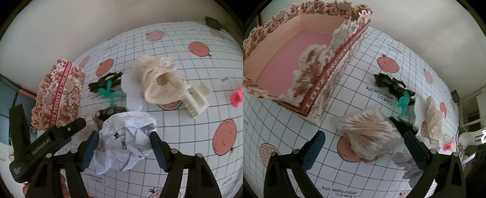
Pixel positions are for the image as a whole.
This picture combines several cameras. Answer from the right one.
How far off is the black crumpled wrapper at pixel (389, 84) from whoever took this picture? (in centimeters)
18.2 cm.
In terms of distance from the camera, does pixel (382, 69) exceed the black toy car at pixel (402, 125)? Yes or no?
Yes.
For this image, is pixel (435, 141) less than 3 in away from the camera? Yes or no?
No.
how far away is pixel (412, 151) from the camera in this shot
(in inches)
3.2 in.
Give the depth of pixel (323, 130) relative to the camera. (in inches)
5.6 in.
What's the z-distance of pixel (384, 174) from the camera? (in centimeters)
14.6 cm.
